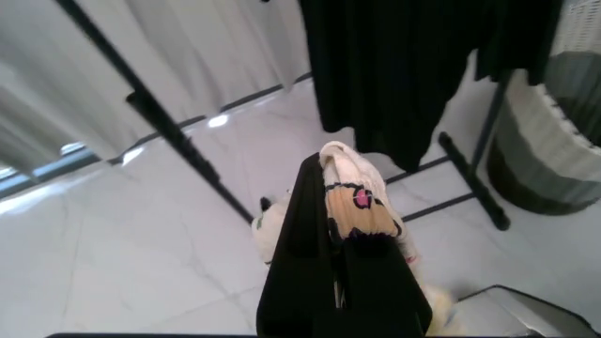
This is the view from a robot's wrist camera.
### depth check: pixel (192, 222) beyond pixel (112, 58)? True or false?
True.

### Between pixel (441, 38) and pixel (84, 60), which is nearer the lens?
Pixel (441, 38).

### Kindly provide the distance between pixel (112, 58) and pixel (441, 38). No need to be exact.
49 centimetres.

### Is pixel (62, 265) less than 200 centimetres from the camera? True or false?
True.

